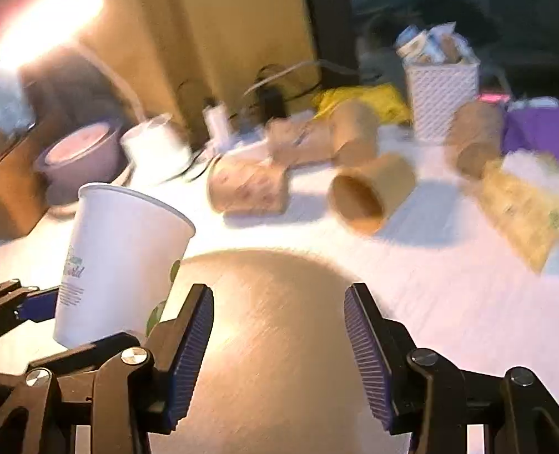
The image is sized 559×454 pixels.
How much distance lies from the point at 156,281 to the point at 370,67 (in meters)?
0.543

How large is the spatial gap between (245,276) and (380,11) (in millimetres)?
485

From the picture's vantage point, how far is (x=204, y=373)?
25.4cm

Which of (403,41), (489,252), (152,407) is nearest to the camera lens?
(152,407)

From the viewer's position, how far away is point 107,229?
142 millimetres

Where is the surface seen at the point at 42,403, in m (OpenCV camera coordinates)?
(-0.052, 0.040, 0.055)

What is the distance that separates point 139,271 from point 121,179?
424 mm

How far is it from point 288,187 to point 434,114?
0.743 feet

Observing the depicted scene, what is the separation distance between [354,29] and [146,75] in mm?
350

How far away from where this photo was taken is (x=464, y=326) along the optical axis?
0.235 metres

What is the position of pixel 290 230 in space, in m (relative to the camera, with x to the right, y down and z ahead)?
(0.012, 0.003, 0.373)

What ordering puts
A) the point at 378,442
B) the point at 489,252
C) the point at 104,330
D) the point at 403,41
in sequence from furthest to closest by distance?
the point at 403,41
the point at 489,252
the point at 378,442
the point at 104,330

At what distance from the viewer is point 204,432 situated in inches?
8.40

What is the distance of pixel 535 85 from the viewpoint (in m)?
0.602

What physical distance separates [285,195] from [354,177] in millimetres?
85

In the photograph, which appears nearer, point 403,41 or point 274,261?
point 274,261

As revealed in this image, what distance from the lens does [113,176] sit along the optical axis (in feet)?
1.710

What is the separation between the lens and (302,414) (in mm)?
213

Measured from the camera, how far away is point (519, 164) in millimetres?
254

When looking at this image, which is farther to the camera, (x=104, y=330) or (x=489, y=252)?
(x=489, y=252)

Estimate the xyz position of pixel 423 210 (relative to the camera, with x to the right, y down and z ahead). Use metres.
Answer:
(0.155, -0.016, 0.345)

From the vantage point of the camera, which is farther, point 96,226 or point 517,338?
point 517,338

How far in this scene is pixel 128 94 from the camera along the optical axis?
1.526 feet
